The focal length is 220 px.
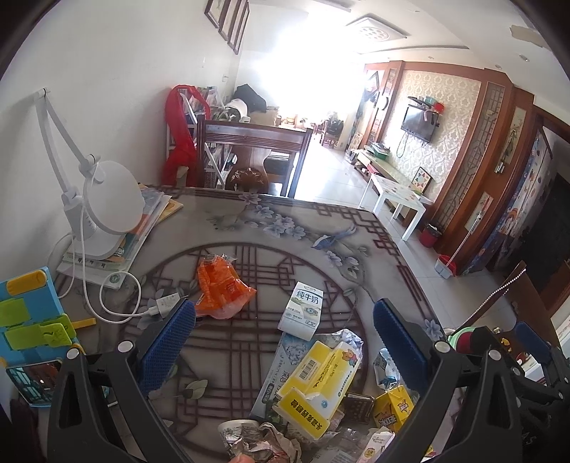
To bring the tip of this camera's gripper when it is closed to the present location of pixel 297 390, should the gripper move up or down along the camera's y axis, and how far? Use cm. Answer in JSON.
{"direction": "down", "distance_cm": 12.0}

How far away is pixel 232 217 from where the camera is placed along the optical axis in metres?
0.56

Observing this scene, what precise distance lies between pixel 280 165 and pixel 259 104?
1612 mm

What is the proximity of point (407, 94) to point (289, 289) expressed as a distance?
3974 mm

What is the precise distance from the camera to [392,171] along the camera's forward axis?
2926 millimetres

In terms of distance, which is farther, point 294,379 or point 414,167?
point 414,167

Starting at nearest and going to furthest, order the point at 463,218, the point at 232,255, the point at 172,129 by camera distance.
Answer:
the point at 232,255 < the point at 172,129 < the point at 463,218

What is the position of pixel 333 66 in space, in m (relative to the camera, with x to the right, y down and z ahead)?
(1.103, -3.924, 3.699)

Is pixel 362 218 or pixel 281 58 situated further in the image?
pixel 281 58

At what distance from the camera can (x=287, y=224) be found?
1.927ft

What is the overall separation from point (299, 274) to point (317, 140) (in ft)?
16.53

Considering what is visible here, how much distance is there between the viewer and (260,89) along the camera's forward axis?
2961 millimetres

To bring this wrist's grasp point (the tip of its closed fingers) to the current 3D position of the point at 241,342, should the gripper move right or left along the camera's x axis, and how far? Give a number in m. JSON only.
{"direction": "left", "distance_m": 0.069}

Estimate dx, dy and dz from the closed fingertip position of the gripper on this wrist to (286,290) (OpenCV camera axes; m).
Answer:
(0.002, 0.063, 0.286)

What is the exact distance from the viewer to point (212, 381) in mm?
251

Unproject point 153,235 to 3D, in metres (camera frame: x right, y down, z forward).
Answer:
(-0.306, -0.010, 0.442)

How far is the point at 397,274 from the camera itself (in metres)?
0.52

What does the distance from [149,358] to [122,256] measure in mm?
393

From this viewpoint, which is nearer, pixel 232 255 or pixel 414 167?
pixel 232 255

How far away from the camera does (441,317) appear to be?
1409 millimetres

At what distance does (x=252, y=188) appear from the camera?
80.4cm

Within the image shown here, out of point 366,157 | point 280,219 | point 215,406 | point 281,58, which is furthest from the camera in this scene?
point 366,157

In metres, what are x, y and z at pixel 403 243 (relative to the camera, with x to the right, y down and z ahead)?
(1.278, 0.041, 2.132)

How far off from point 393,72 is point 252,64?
258.5cm

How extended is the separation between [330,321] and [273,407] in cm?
22.8

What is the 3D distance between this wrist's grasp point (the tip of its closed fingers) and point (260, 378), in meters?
0.22

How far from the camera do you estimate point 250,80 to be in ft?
9.31
